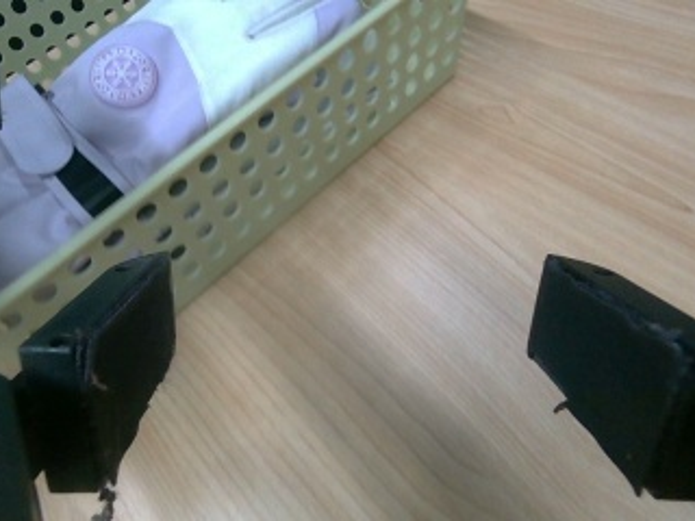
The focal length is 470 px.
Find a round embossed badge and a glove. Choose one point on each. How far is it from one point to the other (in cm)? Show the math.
Round embossed badge: at (124, 74), depth ≈ 21.8 cm
Glove: at (183, 64), depth ≈ 22.2 cm
Difference in the image plane ≈ 2.7 cm
Depth difference = 22.2 − 21.8 = 0.4 cm
Straight-line distance = √(difference in the image plane² + depth difference²) = √(2.7² + 0.4²) = 2.7 cm
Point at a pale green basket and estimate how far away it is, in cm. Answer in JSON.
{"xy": [224, 194], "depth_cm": 19.8}
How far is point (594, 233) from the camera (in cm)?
21.5
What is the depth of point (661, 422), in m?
0.07
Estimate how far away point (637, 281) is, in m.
0.20
